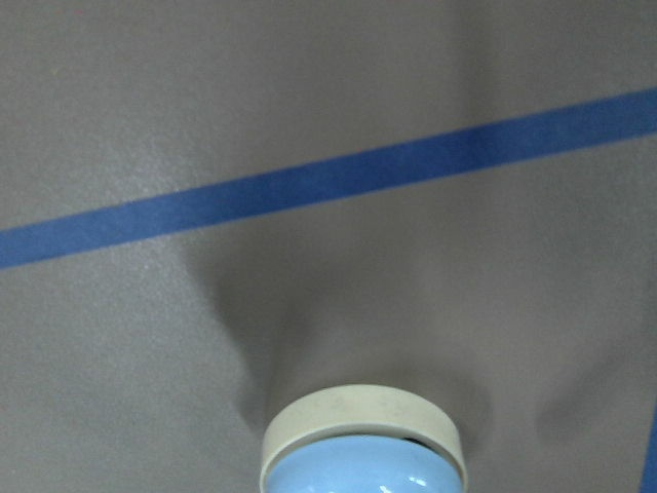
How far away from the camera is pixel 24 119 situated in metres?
0.107

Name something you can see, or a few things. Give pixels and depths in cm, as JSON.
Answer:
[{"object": "bell", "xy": [361, 456], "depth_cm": 13.4}]

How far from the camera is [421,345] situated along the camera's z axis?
0.143 m

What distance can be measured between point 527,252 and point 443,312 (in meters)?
0.028

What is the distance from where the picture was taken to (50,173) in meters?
0.114

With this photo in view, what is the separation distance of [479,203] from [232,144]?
6.2cm

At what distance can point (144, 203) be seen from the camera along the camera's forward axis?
0.119 metres

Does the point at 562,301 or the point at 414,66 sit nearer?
the point at 414,66

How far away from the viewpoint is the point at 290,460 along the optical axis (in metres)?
0.140

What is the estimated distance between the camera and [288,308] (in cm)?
13.6

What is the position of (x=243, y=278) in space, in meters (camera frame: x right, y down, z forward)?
(-0.023, 0.008, 0.131)

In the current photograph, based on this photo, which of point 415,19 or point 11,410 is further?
point 11,410

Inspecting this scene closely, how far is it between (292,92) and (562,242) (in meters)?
0.079

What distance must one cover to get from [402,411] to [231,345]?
2.19 inches

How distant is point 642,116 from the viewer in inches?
4.18

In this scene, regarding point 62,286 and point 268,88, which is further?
point 62,286

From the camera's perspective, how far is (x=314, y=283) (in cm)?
13.2

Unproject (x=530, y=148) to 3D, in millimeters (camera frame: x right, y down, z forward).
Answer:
(47, -23, 110)
